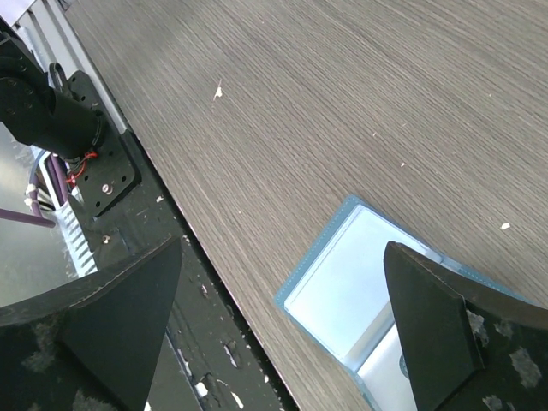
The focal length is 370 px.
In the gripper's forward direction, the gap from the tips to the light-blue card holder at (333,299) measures 0.033 meters.
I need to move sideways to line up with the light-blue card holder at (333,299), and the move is 0.036 meters right.
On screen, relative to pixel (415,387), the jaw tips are higher.
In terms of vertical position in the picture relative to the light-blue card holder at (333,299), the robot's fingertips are further up.
